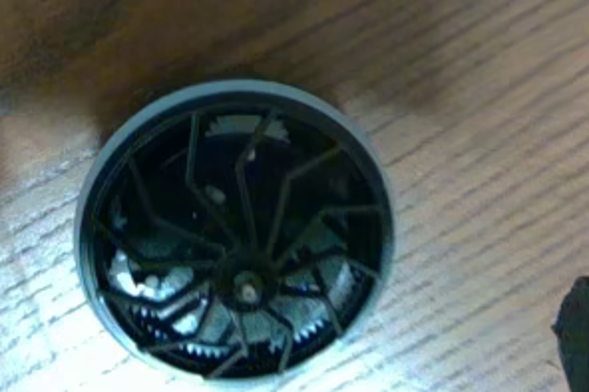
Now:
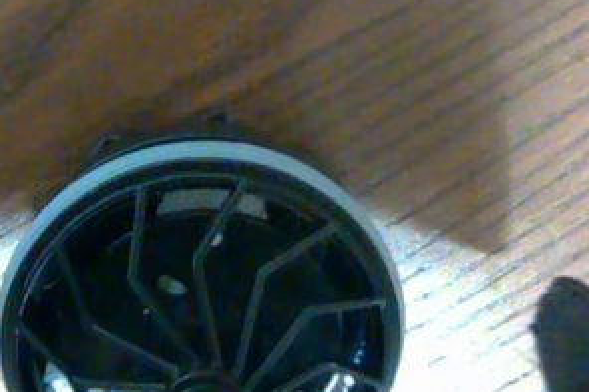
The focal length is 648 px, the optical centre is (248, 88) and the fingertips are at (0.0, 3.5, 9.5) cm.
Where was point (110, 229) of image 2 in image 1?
[167, 149]
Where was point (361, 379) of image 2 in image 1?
[363, 269]
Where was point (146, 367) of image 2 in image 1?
[198, 248]
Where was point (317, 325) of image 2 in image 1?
[329, 222]
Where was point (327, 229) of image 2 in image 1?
[338, 147]
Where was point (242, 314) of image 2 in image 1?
[273, 209]
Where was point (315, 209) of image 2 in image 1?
[328, 133]
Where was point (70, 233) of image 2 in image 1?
[139, 148]
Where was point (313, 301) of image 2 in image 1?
[326, 203]
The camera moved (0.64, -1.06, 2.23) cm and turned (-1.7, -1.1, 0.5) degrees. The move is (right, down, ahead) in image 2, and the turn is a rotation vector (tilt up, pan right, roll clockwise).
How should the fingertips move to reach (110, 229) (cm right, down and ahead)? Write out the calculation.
Same point in image 1: (167, 149)
Lens distortion: small
Corrected for the turn = (167, 149) rotated by (1.7, 1.1, -0.5) degrees = (180, 130)
Parallax in y = 130 - 229 = -99 px
Pixels from centre = 130 - 88 = 42 px
Depth = (focal length * move down - pixels from centre * move ahead) / parallax = (648 * (-1.06) - 42 * 2.23) / (-99) = (-686.88 - 93.66) / (-99) = -780.54 / (-99) = 7.9 cm
Right of the camera = (x - centre x) * depth / focal length = (110 - 248) * 7.9 / 648 = -1.7 cm
Down from the camera = (y - centre y) * depth / focal length = (229 - 88) * 7.9 / 648 = 1.7 cm
From the fingertips = (right, down, depth) - fingertips = (-1.7, 1.7, 7.9) - (0.0, 3.5, 9.5) = (-1.7, -1.8, -1.6) cm
Would the fingertips close on that exact spot? no
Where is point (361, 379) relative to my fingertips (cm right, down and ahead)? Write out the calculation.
Same point in image 1: (363, 269)
Lens distortion: small
Corrected for the turn = (363, 269) rotated by (1.7, 1.1, -0.5) degrees = (376, 248)
Parallax in y = 248 - 379 = -131 px
Pixels from centre = 248 - 88 = 160 px
Depth = (focal length * move down - pixels from centre * move ahead) / parallax = (648 * (-1.06) - 160 * 2.23) / (-131) = (-686.88 - 356.8) / (-131) = -1043.68 / (-131) = 8.0 cm
Right of the camera = (x - centre x) * depth / focal length = (361 - 248) * 8.0 / 648 = 1.4 cm
Down from the camera = (y - centre y) * depth / focal length = (379 - 88) * 8.0 / 648 = 3.6 cm
From the fingertips = (right, down, depth) - fingertips = (1.4, 3.6, 8.0) - (0.0, 3.5, 9.5) = (1.4, 0.1, -1.5) cm
Would the fingertips close on that exact spot? yes
